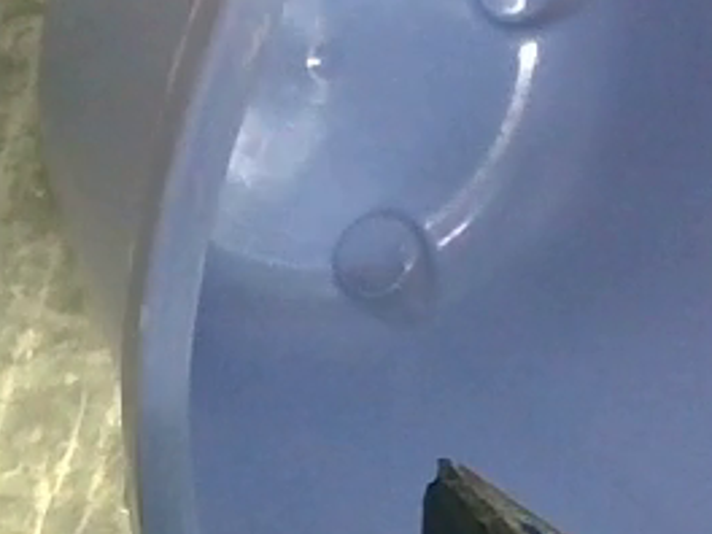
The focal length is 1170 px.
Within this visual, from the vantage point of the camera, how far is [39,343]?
0.38 meters

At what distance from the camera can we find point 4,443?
14.79 inches

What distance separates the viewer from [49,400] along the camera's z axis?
1.270 feet

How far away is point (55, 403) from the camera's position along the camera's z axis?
1.277 ft
